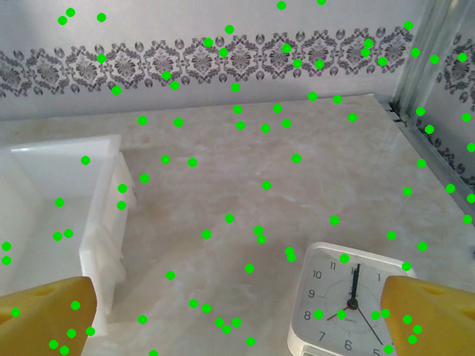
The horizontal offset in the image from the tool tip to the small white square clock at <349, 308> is 3.3 in to the right.
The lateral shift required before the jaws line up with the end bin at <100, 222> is 4.2 in to the left.
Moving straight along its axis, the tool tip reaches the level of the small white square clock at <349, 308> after 3.3 in.
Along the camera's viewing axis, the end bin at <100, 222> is 8.8 in out.
